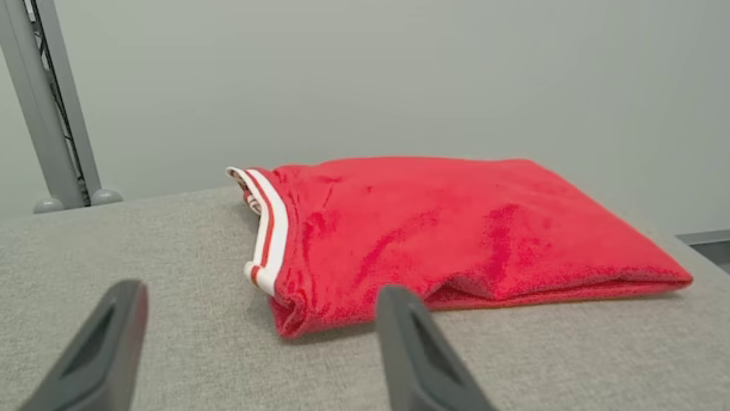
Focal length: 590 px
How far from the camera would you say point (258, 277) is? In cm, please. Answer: 26.7
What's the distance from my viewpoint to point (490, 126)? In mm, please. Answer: 784
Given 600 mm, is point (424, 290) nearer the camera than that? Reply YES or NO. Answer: YES
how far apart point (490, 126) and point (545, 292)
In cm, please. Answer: 50.1
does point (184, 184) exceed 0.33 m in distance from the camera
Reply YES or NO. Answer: YES
